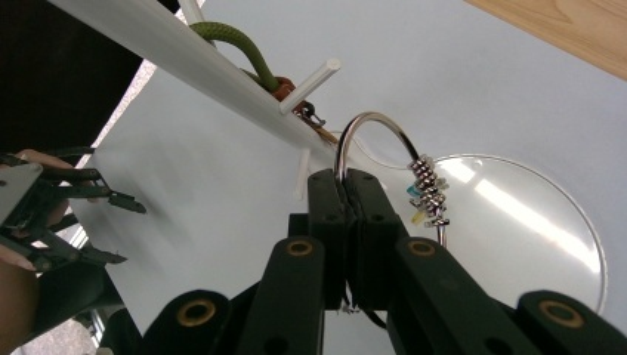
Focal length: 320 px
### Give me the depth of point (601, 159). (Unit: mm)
239 millimetres

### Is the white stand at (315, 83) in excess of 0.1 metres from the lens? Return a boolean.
True

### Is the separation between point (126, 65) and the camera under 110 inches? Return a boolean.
True

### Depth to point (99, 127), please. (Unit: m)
1.21 metres

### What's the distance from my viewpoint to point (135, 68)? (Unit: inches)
46 inches

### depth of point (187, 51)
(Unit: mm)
125 millimetres

